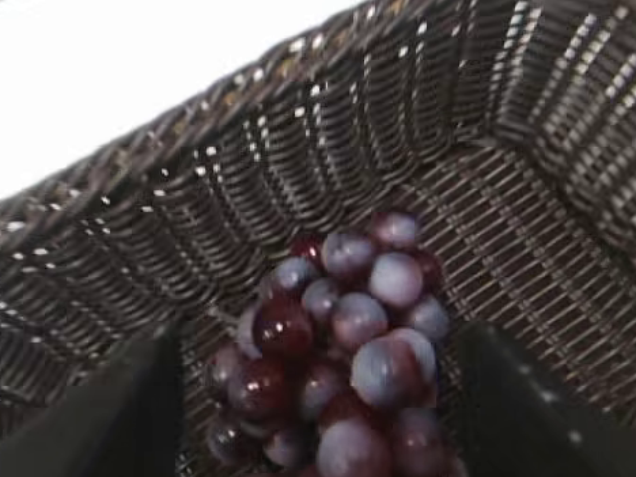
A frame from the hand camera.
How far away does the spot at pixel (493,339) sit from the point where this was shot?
110 mm

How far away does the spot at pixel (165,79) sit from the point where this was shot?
330 mm

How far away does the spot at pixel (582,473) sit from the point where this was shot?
76 mm

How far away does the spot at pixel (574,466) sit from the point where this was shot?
77 mm

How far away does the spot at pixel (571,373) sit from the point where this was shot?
255 mm

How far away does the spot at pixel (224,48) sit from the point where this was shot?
336 mm

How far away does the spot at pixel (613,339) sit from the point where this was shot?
257 mm

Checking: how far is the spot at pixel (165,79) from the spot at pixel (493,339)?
262 mm

